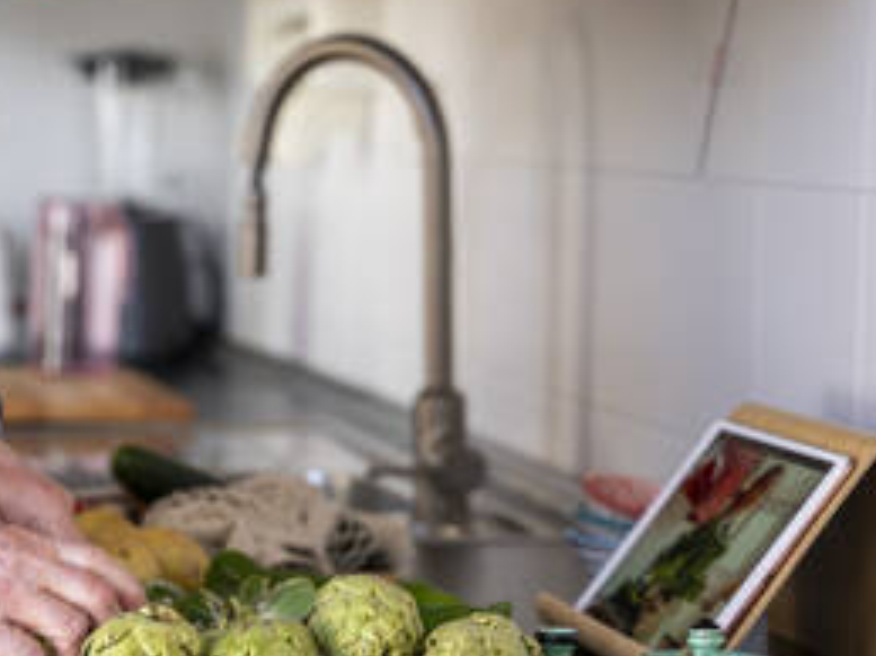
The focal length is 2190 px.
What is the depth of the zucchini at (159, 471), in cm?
207.2
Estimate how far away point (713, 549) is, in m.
1.562
